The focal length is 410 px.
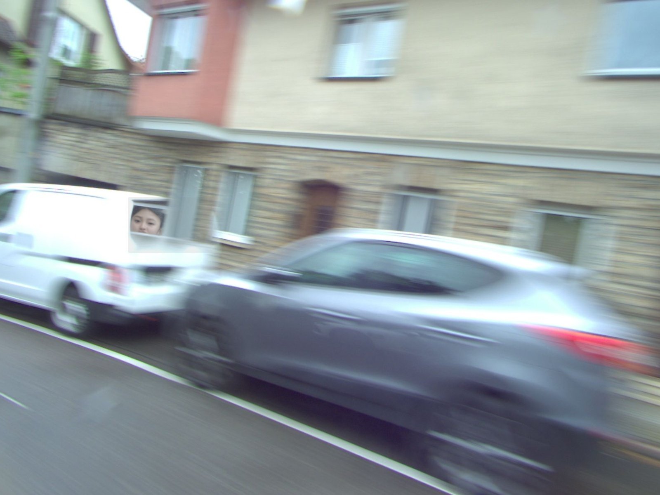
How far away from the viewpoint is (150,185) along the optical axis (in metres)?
10.1

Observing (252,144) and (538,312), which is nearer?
(538,312)

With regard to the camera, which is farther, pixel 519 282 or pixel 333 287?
pixel 333 287

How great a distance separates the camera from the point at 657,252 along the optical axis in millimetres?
4983

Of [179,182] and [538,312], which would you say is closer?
[538,312]

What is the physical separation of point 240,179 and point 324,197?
94.7 inches

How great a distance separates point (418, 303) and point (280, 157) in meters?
5.85

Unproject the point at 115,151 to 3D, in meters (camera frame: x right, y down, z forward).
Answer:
(-5.29, -2.28, 10.51)

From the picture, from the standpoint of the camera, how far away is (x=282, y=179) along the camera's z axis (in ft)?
26.5

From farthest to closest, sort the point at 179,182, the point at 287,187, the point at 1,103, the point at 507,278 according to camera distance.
the point at 1,103 > the point at 179,182 > the point at 287,187 > the point at 507,278

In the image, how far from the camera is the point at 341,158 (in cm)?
749

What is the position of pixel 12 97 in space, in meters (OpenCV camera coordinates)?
(-8.74, -3.98, 11.94)

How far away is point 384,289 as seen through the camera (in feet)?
10.2

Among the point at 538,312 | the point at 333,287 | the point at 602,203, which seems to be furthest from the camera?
the point at 602,203

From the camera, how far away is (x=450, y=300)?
283 cm

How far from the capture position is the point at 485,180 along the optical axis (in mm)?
6187

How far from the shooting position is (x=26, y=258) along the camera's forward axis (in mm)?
5528

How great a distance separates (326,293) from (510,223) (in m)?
3.86

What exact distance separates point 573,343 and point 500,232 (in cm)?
379

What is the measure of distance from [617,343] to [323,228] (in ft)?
19.6

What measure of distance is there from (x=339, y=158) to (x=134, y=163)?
5.71 m

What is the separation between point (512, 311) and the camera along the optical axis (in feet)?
8.55

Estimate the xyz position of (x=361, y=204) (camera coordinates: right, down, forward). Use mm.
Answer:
(557, -731, 7173)
